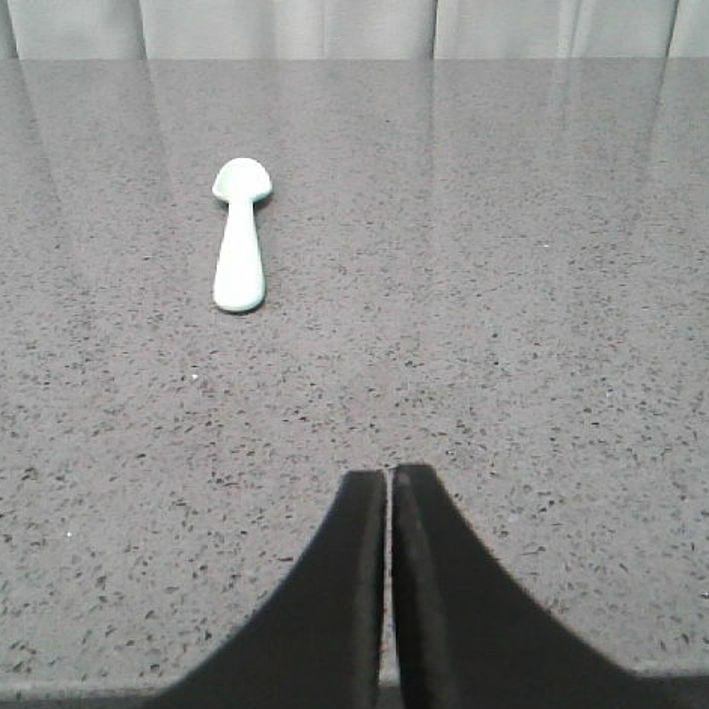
how far is the spoon in front of gripper along the direction its pointing
(Unit: cm) Digits only.
31.5
Is the robot's tool lined up with the spoon, allowing 3.7 centimeters of error?
no
